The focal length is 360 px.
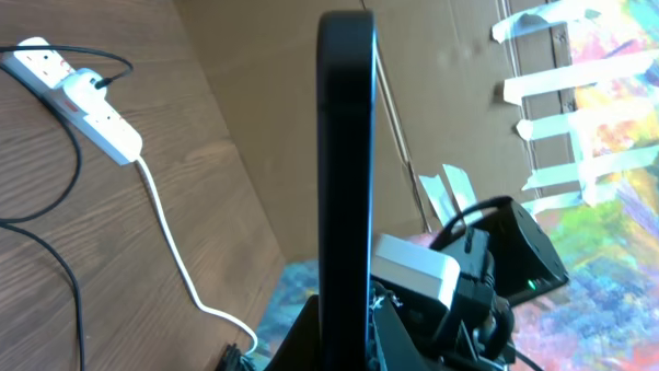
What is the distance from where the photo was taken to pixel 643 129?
860mm

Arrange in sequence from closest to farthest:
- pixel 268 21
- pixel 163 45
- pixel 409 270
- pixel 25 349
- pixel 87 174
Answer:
pixel 409 270 < pixel 25 349 < pixel 87 174 < pixel 163 45 < pixel 268 21

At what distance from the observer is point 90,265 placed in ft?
1.596

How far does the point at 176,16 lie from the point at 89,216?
23.91 inches

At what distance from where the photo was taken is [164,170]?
2.263ft

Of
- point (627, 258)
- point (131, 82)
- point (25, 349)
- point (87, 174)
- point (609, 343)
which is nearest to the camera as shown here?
point (25, 349)

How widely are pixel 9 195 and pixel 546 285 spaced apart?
0.551 m

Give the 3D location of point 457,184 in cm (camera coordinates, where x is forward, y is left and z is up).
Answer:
(96.1, -34.6, 0.3)

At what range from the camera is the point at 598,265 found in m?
0.998

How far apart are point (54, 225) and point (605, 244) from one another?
4.079 feet

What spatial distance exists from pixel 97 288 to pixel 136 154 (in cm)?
22.0

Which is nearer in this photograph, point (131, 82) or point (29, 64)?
point (29, 64)

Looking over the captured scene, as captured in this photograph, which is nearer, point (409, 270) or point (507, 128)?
point (409, 270)

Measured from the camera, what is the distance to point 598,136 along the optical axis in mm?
876

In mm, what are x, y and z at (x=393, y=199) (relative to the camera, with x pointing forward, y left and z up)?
(1000, -180, -40)

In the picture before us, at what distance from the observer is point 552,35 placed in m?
0.811

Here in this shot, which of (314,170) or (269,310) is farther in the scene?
(269,310)

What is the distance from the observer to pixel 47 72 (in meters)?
0.476

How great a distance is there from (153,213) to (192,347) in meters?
0.245

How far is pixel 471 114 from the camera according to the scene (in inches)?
35.17

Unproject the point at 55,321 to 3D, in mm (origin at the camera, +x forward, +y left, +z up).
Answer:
(423, 328, -163)

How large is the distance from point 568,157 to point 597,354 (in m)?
0.678

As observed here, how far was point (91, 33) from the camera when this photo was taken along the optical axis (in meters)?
0.606
